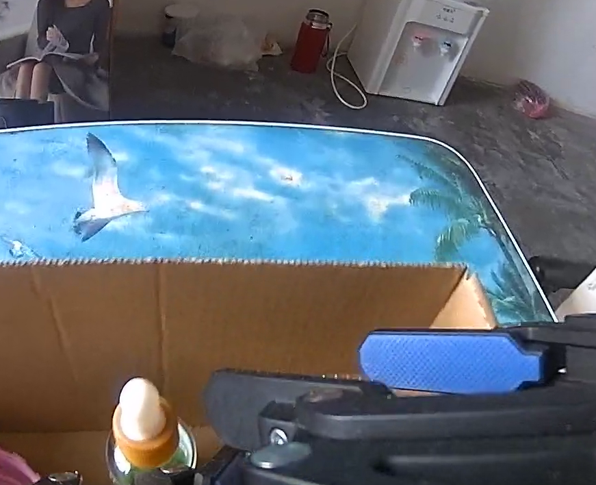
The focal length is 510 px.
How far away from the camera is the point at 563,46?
1573 mm

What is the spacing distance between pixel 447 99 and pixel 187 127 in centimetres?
132.7

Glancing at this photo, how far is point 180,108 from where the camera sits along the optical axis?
1.19 m

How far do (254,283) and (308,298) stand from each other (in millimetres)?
20

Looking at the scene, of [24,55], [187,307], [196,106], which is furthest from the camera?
[196,106]

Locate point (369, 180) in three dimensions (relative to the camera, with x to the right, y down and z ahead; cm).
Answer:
(5.3, -4.8, 38.4)

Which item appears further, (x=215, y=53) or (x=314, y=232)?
(x=215, y=53)

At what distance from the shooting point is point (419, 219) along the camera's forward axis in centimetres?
36.7

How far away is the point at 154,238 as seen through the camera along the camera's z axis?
11.91 inches

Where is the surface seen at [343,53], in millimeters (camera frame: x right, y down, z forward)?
(130, -598, 1524)

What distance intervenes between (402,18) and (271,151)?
107.3 centimetres

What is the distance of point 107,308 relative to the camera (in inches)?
6.08

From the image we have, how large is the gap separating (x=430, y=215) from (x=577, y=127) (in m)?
1.70

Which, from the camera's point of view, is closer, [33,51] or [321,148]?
[321,148]

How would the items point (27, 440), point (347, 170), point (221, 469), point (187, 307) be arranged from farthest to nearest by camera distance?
point (347, 170) → point (27, 440) → point (187, 307) → point (221, 469)

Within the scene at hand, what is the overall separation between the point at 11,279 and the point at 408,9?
132.7 centimetres

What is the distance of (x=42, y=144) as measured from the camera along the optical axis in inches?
13.51

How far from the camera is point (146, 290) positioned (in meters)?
0.15

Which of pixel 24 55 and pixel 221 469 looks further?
pixel 24 55

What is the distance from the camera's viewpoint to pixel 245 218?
12.96 inches

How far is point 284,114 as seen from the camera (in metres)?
1.26

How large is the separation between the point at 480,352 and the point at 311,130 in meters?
0.31

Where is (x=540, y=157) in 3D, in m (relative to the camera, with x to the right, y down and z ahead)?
(0.747, -0.288, 1.462)
